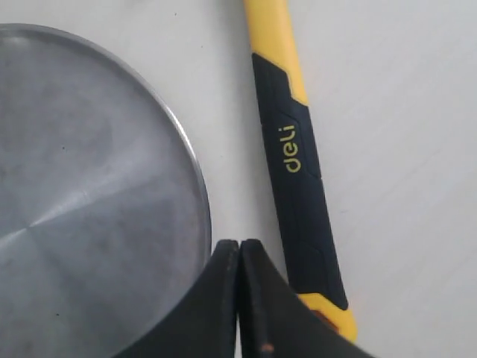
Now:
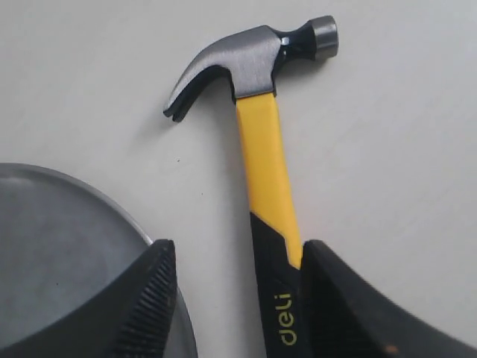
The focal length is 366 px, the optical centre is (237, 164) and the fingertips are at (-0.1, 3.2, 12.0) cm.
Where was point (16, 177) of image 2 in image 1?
[14, 36]
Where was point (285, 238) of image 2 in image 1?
[287, 73]
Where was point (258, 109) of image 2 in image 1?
out of view
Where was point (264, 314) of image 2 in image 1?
[269, 148]
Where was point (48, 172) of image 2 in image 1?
[45, 30]
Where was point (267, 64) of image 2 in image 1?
out of view
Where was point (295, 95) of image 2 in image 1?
out of view
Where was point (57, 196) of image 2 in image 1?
[55, 56]
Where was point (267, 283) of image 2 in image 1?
[271, 116]
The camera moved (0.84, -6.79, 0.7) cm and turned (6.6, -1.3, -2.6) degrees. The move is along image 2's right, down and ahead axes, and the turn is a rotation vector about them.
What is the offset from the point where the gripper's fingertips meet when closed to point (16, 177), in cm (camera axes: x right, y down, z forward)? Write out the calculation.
In image 1: (14, 36)
Lens distortion: small
Corrected for the turn = (14, 36) rotated by (-6.6, 1.3, 2.6) degrees = (37, 74)
Parallax in y = 74 - 177 = -103 px
Pixels from centre = 74 - 164 = -90 px
Depth = (focal length × move down - pixels from centre × move ahead) / parallax = (366 × (-6.79) - (-90) × 0.7) / (-103) = (-2485.14 - (-63)) / (-103) = -2422.14 / (-103) = 23.5 cm
Right of the camera ≈ -14.0 cm
Down from the camera ≈ 0.8 cm
Offset = (right, down, depth) - fingertips = (-14.0, 0.8, 23.5) - (-0.1, 3.2, 12.0) = (-13.9, -2.4, 11.5) cm
Between the fingers? no
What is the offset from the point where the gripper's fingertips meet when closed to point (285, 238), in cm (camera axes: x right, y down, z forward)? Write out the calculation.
In image 1: (287, 73)
Lens distortion: small
Corrected for the turn = (287, 73) rotated by (-6.6, 1.3, 2.6) degrees = (297, 119)
Parallax in y = 119 - 238 = -119 px
Pixels from centre = 119 - 164 = -45 px
Depth = (focal length × move down - pixels from centre × move ahead) / parallax = (366 × (-6.79) - (-45) × 0.7) / (-119) = (-2485.14 - (-31.5)) / (-119) = -2453.64 / (-119) = 20.6 cm
Right of the camera = (x - centre x) × depth / focal length = (285 - 237) × 20.6 / 366 = 2.7 cm
Down from the camera = (y - centre y) × depth / focal length = (238 - 164) × 20.6 / 366 = 4.2 cm
Offset = (right, down, depth) - fingertips = (2.7, 4.2, 20.6) - (-0.1, 3.2, 12.0) = (2.8, 1.0, 8.6) cm
Between the fingers? no
